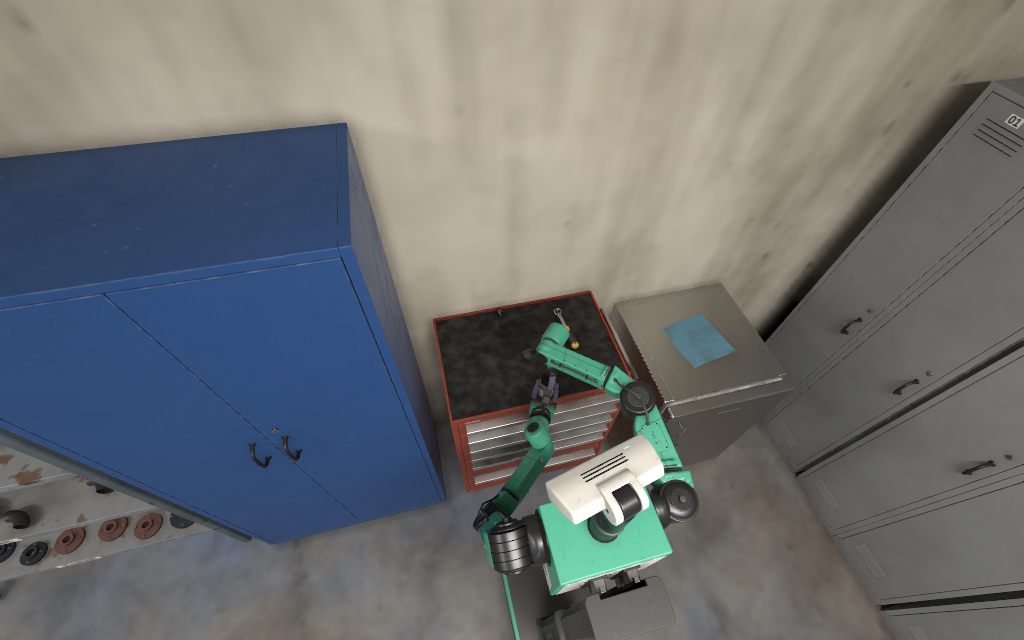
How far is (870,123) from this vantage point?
1489 mm

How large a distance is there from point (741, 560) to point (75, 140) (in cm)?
284.9

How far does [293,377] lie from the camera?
1.067 m

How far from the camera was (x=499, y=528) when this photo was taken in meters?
0.941

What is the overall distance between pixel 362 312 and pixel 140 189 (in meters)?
0.505

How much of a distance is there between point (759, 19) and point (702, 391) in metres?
1.215

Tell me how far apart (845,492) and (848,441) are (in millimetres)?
255

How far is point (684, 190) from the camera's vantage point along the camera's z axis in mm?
1522

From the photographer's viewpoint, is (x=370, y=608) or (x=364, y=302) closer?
(x=364, y=302)

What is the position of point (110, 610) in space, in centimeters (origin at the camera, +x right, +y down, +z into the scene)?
(-179.8, 130.1, 192.7)

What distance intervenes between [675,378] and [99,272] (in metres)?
1.718

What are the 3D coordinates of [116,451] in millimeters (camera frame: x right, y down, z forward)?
(-1040, 346, 1131)

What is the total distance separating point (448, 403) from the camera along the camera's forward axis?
1513 millimetres

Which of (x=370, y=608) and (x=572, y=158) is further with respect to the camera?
(x=370, y=608)

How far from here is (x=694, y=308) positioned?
1.952m

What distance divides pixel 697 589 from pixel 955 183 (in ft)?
6.259

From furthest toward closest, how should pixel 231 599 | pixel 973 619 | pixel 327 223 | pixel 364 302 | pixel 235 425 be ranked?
pixel 231 599
pixel 973 619
pixel 235 425
pixel 364 302
pixel 327 223

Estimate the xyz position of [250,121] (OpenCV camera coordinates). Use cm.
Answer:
(-61.1, -46.4, 100.6)

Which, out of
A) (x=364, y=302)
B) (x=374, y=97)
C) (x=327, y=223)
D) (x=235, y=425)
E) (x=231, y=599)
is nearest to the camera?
(x=327, y=223)

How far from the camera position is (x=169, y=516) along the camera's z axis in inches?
74.38

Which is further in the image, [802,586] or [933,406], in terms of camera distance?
[802,586]

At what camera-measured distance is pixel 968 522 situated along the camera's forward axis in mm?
1545

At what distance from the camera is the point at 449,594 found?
1.989 metres
